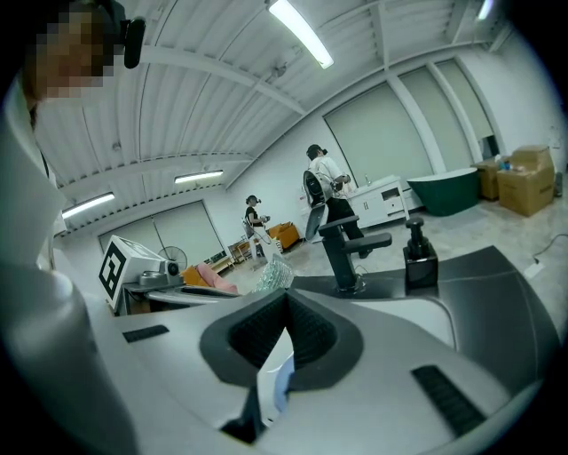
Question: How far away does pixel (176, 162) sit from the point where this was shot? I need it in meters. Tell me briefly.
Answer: Along the camera's viewing axis, pixel (176, 162) is 2.01 m out.

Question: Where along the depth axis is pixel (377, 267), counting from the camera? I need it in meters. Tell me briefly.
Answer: The range from the camera to pixel (377, 267) is 1.28 m.

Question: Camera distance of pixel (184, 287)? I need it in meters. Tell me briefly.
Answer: Pixel (184, 287) has a depth from the camera of 0.14 m.

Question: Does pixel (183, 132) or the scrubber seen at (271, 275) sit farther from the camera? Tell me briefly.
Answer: Comparing pixel (183, 132) with the scrubber seen at (271, 275), the object at greater depth is pixel (183, 132).

